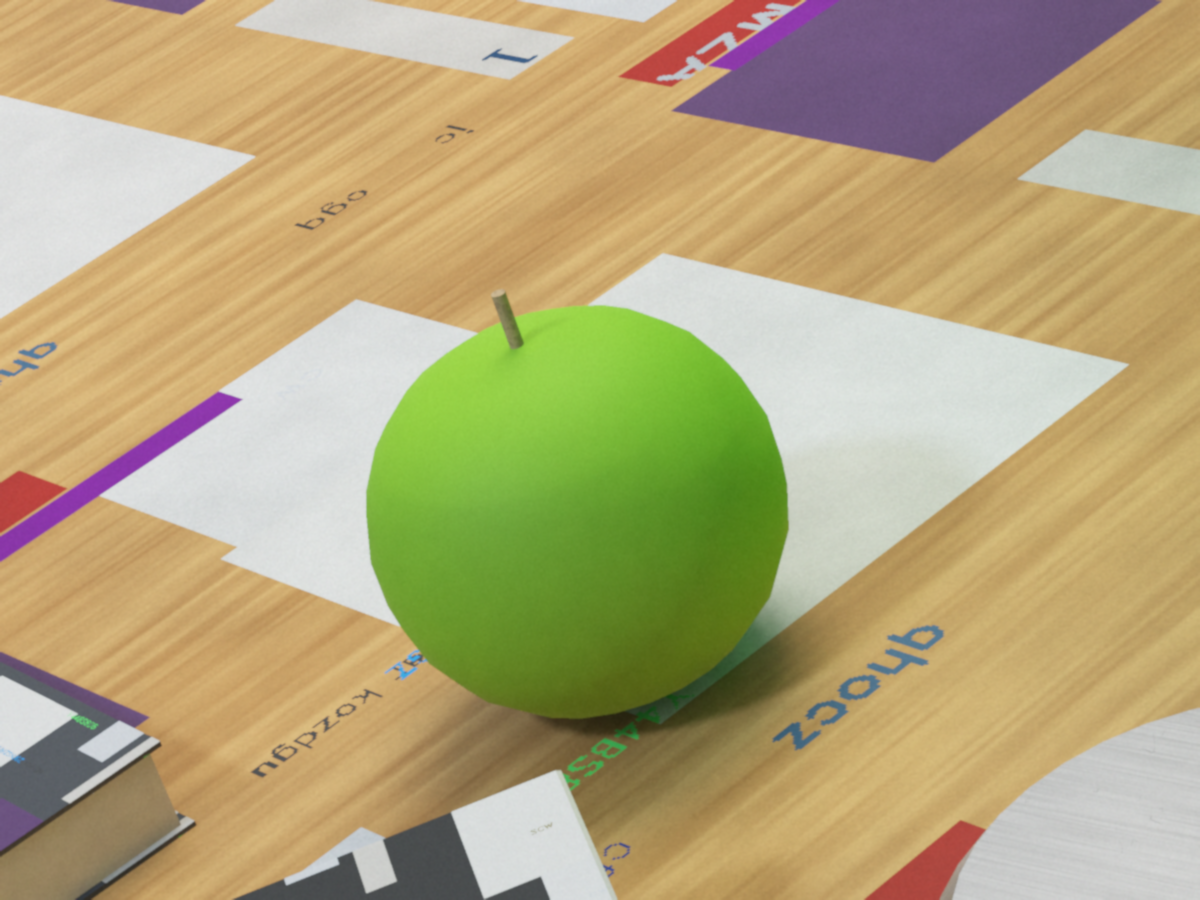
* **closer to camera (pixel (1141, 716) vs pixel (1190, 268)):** pixel (1141, 716)
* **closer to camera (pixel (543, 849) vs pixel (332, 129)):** pixel (543, 849)
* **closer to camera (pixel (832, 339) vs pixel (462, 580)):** pixel (462, 580)
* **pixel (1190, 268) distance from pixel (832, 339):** 0.071 meters
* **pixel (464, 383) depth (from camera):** 0.670 meters
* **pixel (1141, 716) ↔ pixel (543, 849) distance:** 0.109 meters
